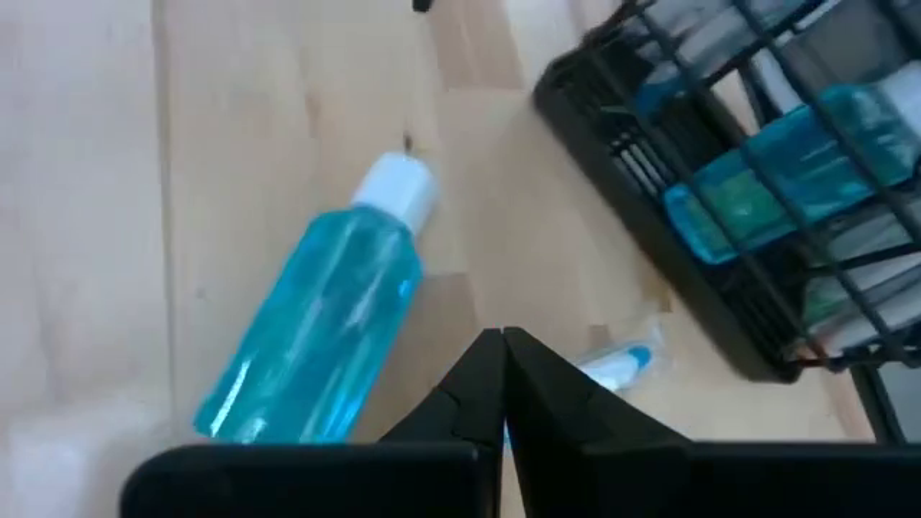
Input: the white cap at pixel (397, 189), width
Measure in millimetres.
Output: 22 millimetres
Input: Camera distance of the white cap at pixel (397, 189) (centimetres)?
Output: 13.8 centimetres
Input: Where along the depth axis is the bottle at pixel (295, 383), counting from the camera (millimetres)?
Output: 114 millimetres
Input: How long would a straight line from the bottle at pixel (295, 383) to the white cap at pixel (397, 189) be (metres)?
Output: 0.061 metres
